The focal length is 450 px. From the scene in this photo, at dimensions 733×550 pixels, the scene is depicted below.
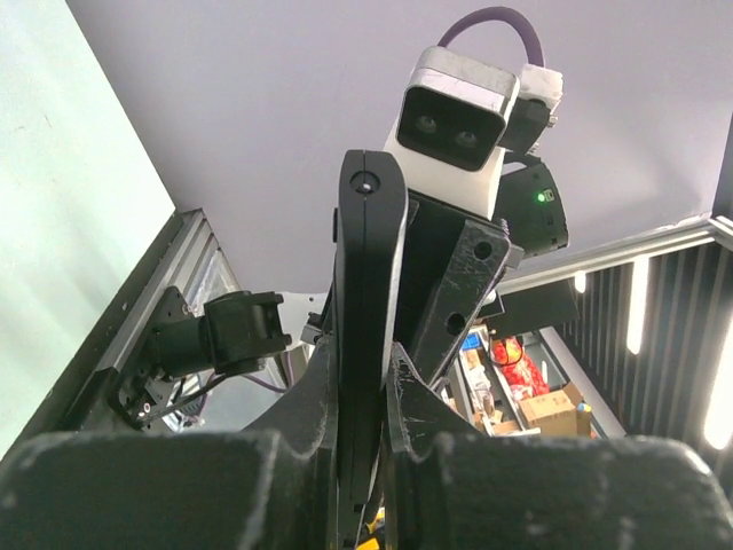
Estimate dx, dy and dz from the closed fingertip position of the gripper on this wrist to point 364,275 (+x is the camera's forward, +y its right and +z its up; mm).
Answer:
(-65, 1, 18)

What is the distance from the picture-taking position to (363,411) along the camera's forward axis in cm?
10.0

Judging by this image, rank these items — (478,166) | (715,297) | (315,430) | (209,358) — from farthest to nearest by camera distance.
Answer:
(715,297)
(209,358)
(478,166)
(315,430)

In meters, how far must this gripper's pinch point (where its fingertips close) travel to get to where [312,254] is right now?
0.692

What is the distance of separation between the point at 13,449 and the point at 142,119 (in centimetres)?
49.5

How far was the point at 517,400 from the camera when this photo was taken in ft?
13.124

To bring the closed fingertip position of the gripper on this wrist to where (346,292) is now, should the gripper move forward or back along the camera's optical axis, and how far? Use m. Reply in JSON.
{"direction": "back", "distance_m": 0.063}

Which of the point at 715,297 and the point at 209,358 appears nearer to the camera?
the point at 209,358

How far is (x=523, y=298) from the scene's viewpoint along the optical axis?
3.354ft

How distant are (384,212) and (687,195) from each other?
974 millimetres

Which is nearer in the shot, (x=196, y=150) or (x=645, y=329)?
(x=196, y=150)

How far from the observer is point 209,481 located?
0.032 meters

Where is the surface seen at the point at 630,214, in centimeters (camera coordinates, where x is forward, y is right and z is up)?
(84.5, 49.5, 12.2)

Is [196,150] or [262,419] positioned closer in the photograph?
[262,419]

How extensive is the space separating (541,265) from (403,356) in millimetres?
823

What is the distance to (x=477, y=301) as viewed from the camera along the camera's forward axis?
193 mm

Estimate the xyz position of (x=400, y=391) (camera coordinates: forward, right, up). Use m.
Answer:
(0.096, 0.006, -0.024)

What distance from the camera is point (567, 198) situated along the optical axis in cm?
80.0

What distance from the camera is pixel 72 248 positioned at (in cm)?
42.9

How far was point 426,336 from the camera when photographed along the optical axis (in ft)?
0.623

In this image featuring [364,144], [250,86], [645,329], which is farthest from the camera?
[645,329]

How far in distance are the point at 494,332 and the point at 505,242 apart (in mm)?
924

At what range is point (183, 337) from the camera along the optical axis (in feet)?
1.618

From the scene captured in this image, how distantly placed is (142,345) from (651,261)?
3380mm

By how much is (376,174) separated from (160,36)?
0.660 metres

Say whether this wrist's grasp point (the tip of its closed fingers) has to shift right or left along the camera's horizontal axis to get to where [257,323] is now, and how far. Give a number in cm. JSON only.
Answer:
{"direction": "left", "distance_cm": 12.0}

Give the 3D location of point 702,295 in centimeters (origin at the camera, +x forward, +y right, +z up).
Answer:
(262.5, 196.9, -9.7)
